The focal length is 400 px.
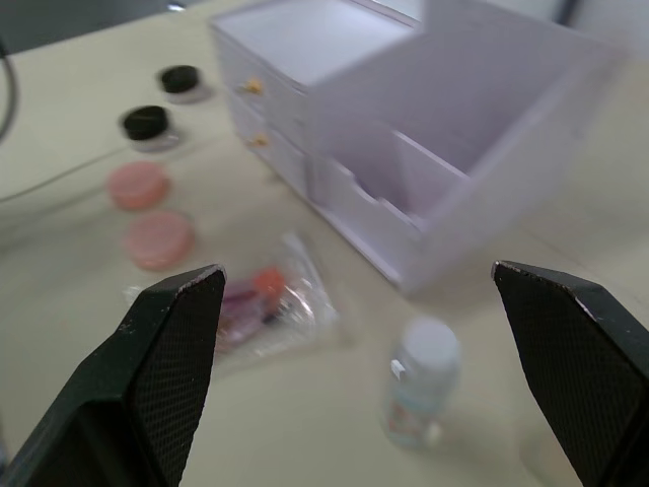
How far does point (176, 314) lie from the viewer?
70 mm

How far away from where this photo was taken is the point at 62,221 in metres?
0.365

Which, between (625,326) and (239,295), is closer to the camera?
(625,326)

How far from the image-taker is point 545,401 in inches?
3.11

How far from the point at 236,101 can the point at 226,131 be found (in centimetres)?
7.3

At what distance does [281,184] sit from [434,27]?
0.619 ft

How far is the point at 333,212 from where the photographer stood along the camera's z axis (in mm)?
341

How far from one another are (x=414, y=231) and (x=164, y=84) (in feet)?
1.275

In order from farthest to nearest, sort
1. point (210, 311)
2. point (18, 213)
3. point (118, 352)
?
point (18, 213), point (210, 311), point (118, 352)

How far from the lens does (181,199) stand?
15.00 inches

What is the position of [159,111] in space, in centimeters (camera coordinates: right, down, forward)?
(-18.2, -14.3, 43.9)

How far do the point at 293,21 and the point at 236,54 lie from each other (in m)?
0.059

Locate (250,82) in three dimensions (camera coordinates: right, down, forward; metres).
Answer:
(-0.061, -0.132, 0.333)

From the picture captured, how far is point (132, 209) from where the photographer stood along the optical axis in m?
0.372

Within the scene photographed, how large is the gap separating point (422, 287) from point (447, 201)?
0.279ft

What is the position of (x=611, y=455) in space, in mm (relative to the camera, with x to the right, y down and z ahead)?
(45, 33, 61)

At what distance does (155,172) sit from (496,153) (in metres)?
0.310

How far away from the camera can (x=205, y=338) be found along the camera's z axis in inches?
3.35

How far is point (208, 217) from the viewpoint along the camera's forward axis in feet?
1.194

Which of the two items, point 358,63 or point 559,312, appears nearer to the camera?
point 559,312

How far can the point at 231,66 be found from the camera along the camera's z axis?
1.169ft

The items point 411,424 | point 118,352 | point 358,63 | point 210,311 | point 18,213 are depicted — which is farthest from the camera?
point 18,213
